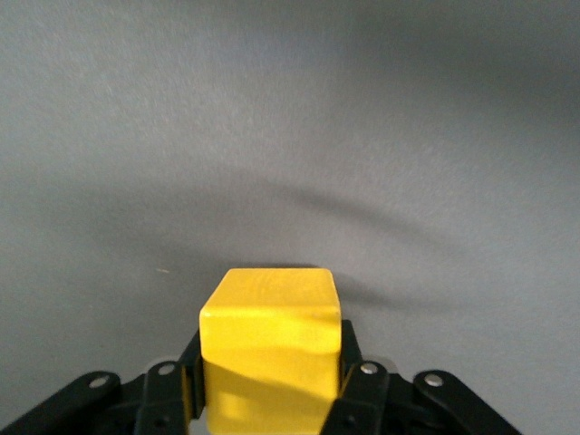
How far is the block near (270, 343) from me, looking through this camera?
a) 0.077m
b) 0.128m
b
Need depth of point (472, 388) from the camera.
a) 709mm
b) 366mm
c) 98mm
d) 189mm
d
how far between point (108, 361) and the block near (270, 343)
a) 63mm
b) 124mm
b
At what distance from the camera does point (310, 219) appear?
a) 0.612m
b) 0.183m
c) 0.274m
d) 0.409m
b
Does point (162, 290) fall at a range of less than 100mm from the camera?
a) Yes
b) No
b
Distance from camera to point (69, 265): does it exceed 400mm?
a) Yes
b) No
b
